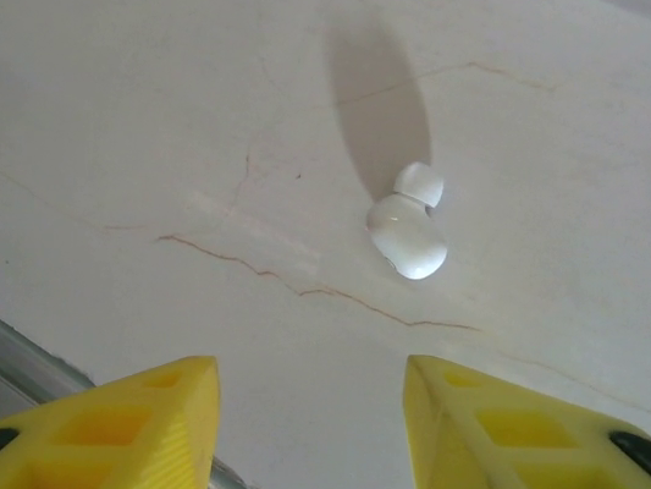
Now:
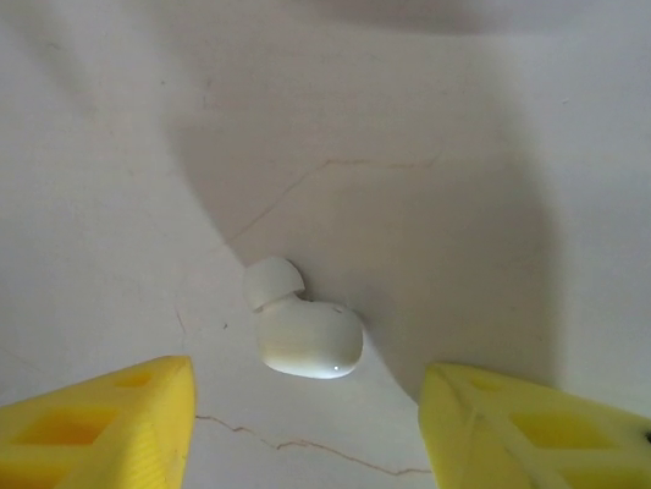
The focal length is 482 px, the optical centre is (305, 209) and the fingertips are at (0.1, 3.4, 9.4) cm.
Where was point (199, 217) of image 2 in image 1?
[318, 76]
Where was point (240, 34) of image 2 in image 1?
out of view
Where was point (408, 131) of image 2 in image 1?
[547, 60]
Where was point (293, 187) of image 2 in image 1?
[428, 75]
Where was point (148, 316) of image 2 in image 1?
[210, 152]
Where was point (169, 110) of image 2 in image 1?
out of view
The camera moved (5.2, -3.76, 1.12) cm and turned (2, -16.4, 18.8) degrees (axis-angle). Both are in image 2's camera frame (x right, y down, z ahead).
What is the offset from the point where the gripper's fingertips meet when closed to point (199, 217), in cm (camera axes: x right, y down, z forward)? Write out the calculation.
Match in image 1: (318, 76)
Lens distortion: small
Corrected for the turn = (318, 76) rotated by (-2, 16.4, -18.8) degrees = (414, 69)
Disparity in x = 414 − 199 = 215 px
Pixels from centre = 414 − 305 = 109 px
Depth = (focal length × move right − pixels from centre × move ahead) ÷ disparity = (482 × 5.2 − 109 × 1.12) ÷ 215 = (2506.4 − 122.08) ÷ 215 = 2384.32 ÷ 215 = 11.1 cm
Right of the camera = (x − centre x) × depth ÷ focal length = (199 − 305) × 11.1 ÷ 482 = -2.4 cm
Down from the camera = (y − centre y) × depth ÷ focal length = (217 − 209) × 11.1 ÷ 482 = 0.2 cm
Offset = (right, down, depth) − fingertips = (-2.4, 0.2, 11.1) − (0.1, 3.4, 9.4) = (-2.5, -3.2, 1.7) cm
Would closing now pinch that exact spot? no
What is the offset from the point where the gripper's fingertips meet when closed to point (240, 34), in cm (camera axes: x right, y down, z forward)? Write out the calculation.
Match in image 1: out of view, so can't triangulate
Depth by eye ≈ 9.1 cm
Right of the camera = (x − centre x) × depth ÷ focal length = (240 − 305) × 9.1 ÷ 482 = -1.2 cm
Down from the camera = (y − centre y) × depth ÷ focal length = (34 − 209) × 9.1 ÷ 482 = -3.3 cm
Offset = (right, down, depth) − fingertips = (-1.2, -3.3, 9.1) − (0.1, 3.4, 9.4) = (-1.3, -6.7, -0.3) cm
Would closing now pinch that exact spot? no
